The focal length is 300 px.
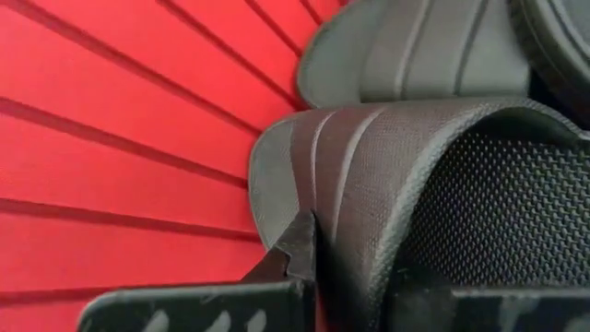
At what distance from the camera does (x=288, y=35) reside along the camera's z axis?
0.631ft

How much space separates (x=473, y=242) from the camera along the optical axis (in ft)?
0.342

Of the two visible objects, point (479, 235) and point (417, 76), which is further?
point (417, 76)

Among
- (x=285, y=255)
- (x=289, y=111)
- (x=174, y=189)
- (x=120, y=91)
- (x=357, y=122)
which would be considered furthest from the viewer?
(x=289, y=111)

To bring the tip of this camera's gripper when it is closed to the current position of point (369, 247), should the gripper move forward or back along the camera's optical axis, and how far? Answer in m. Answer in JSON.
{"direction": "back", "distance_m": 0.043}

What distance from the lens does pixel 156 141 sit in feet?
0.458

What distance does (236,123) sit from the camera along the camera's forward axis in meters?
0.176

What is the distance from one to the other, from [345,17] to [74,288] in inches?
7.62

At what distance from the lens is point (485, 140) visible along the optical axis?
0.100 m

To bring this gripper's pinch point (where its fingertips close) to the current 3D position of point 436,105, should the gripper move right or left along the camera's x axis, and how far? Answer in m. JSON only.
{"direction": "right", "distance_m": 0.027}

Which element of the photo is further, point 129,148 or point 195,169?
point 195,169

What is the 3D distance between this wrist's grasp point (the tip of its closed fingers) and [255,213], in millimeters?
79

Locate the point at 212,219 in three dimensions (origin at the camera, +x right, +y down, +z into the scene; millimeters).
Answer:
(-49, 30, 173)

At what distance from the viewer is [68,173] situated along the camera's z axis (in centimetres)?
11.4

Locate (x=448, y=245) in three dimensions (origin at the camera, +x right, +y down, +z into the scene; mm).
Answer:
(55, 28, 108)

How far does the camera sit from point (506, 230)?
0.099 meters

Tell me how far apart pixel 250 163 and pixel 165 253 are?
67 mm

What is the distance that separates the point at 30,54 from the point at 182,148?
0.220 feet

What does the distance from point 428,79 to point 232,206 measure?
0.127 metres

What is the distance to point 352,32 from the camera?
0.172 m

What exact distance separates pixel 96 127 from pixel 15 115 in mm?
24

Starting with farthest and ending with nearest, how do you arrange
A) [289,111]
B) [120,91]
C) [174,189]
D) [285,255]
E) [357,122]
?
[289,111]
[174,189]
[120,91]
[357,122]
[285,255]

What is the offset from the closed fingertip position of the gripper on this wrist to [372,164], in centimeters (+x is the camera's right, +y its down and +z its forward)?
(0.9, -2.0, -3.3)

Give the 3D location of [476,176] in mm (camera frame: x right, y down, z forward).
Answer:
(62, 3, 103)

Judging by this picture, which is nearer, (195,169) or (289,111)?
(195,169)

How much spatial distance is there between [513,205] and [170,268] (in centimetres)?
15.5

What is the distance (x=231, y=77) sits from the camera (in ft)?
0.549
